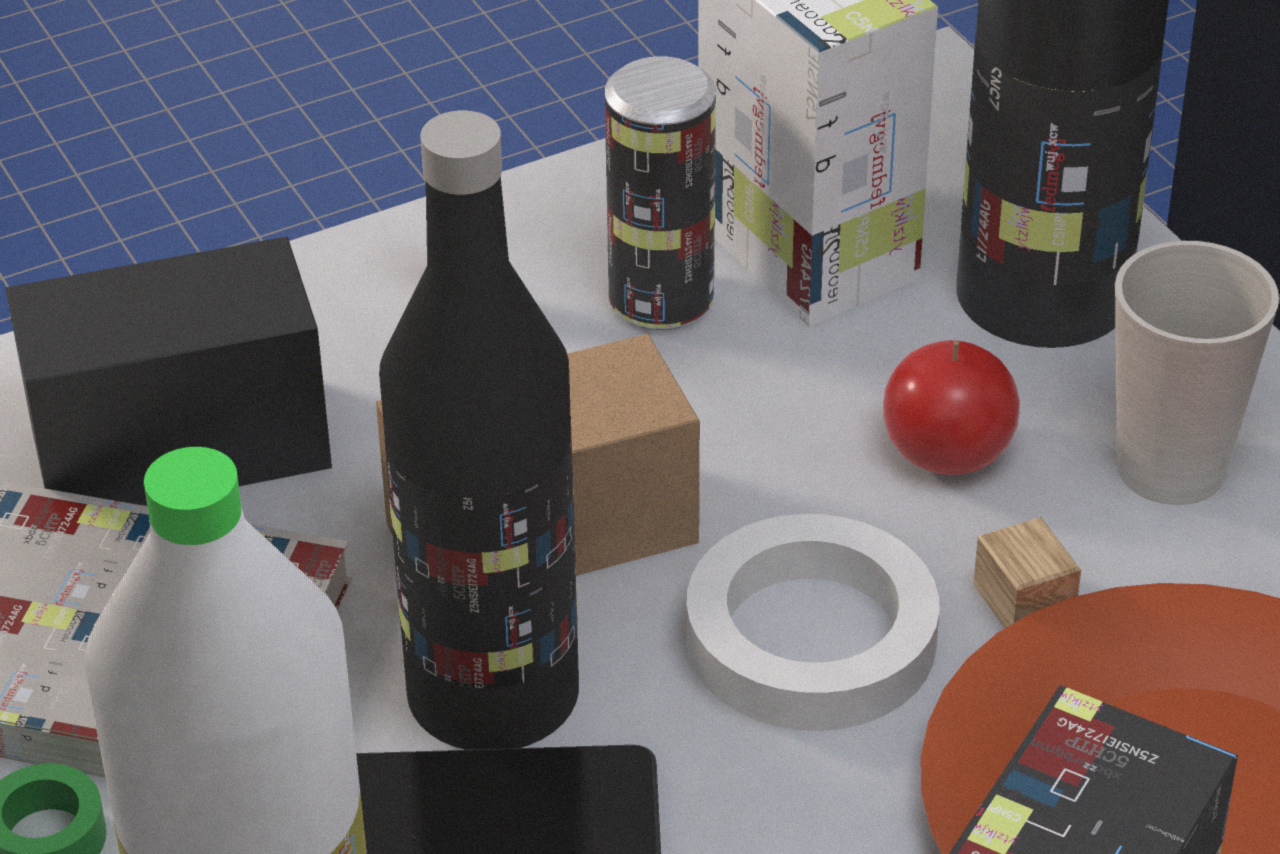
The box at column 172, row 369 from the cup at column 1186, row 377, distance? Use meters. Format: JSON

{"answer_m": 0.46}

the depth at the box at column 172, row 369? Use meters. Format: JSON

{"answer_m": 1.39}

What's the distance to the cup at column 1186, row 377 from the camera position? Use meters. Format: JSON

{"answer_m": 1.37}

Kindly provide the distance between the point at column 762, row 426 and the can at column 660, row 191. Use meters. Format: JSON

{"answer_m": 0.12}

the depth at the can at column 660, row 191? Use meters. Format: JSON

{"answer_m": 1.47}

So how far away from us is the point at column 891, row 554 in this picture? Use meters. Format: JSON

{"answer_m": 1.38}

